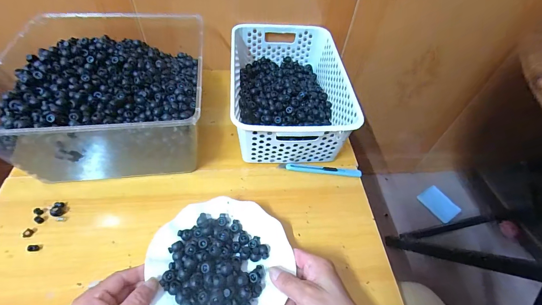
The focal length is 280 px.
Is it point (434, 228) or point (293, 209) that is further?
point (434, 228)

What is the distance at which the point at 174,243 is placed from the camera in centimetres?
37.0

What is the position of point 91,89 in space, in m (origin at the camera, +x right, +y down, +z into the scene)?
(-0.298, -0.104, 0.458)

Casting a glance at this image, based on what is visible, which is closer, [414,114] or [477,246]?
[477,246]

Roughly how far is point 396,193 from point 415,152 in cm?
26.6

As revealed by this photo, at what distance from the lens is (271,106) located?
506 millimetres

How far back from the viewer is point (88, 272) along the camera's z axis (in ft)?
1.239

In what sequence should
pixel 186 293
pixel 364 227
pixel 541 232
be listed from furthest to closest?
pixel 541 232 → pixel 364 227 → pixel 186 293

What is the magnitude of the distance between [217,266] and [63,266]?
220 mm

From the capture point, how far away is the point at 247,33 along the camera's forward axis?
1.948 feet

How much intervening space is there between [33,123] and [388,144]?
1.376m

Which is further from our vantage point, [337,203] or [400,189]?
[400,189]

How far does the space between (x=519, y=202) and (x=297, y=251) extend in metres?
0.934

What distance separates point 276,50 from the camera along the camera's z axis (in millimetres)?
632

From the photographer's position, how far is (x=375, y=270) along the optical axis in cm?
39.9

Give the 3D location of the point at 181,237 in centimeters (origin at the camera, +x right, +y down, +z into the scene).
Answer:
(-12.2, 11.6, 37.9)

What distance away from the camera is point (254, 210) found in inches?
16.43

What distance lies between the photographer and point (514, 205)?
921 mm

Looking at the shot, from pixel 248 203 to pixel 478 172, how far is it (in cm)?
99.9

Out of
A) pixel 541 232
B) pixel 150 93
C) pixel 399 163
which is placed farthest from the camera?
pixel 399 163

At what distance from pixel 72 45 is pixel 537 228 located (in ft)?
4.313

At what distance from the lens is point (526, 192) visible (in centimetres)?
85.8

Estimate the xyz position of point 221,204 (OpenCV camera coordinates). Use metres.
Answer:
(-0.075, 0.078, 0.415)
